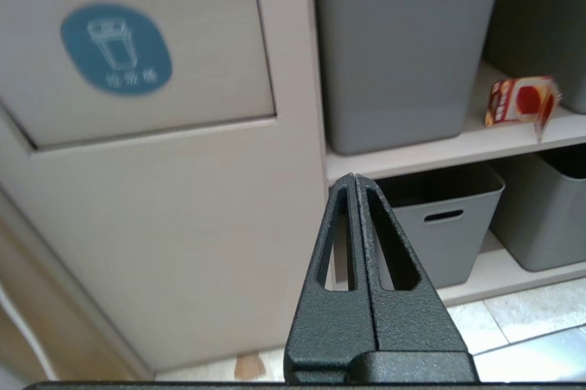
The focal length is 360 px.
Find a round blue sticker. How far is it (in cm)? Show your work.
Pixel: (115, 45)
Edges: (77, 68), (158, 29)
Apparent span = sqrt((158 - 77)**2 + (68 - 29)**2) = 90 px
Real span ~ 9.8 cm
Distance = focal length * real span / apparent span = 360 * 9.8 / 90 = 39.2 cm
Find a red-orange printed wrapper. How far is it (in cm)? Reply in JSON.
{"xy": [525, 98], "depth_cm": 62.0}
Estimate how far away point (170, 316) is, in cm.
64.5
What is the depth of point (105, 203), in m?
0.478
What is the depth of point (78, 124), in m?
0.422
